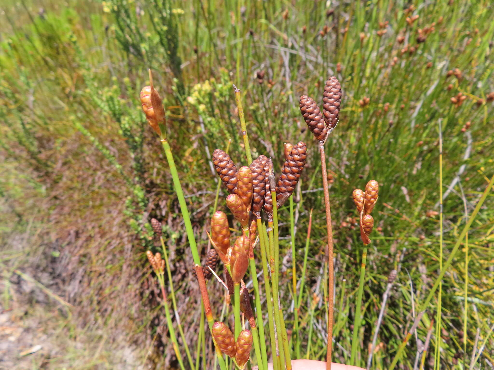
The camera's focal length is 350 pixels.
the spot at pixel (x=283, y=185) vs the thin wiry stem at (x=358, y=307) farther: The thin wiry stem at (x=358, y=307)
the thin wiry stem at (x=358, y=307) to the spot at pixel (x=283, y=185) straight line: 73 millimetres
